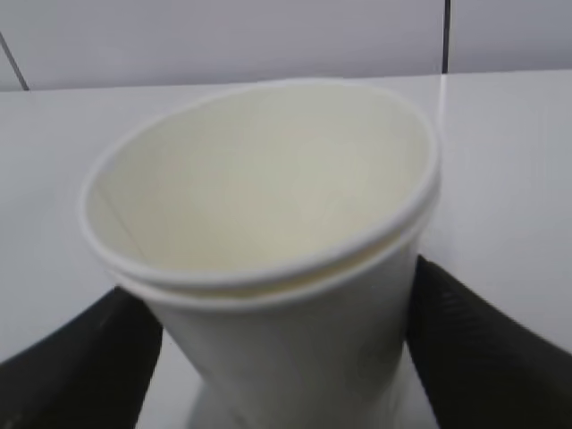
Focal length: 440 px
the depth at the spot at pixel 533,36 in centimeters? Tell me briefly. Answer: 29.5 cm from the camera.
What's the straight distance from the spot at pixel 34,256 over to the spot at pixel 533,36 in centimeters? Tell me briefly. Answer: Close to 33.1 cm.
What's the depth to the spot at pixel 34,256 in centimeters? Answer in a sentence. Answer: It's roughly 22.4 cm from the lens.
